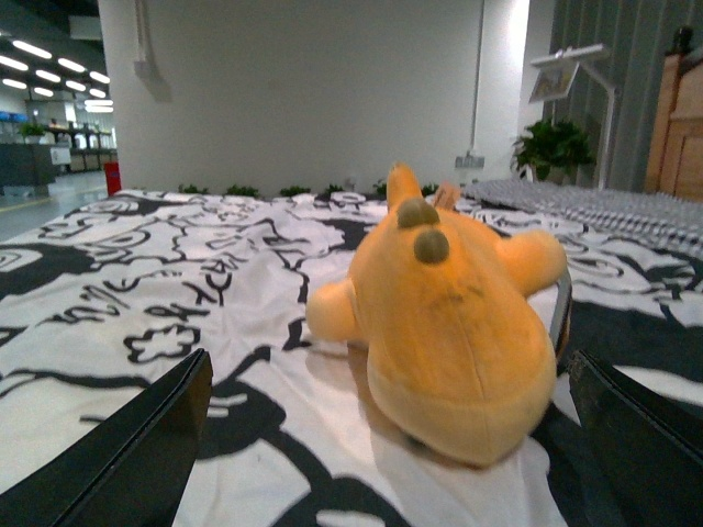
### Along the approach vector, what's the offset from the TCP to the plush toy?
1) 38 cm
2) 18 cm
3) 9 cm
3

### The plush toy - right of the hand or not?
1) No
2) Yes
2

